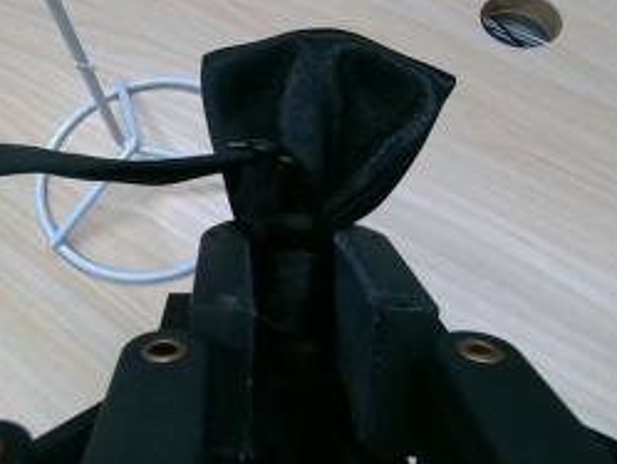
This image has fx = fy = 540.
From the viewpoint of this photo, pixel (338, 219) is 3.9 inches away.
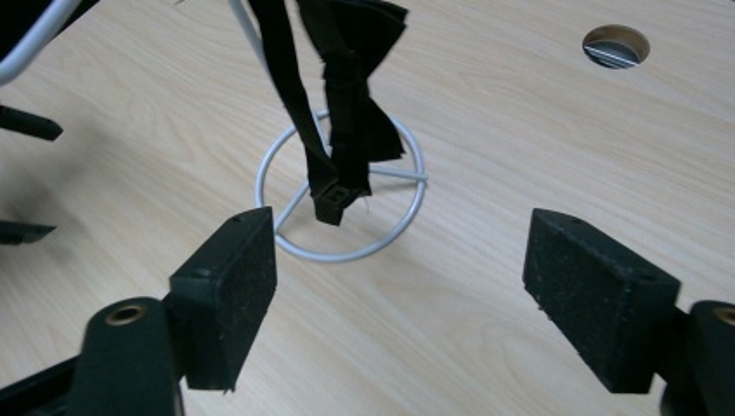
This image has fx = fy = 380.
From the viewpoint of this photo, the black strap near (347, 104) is 7.3 inches away.
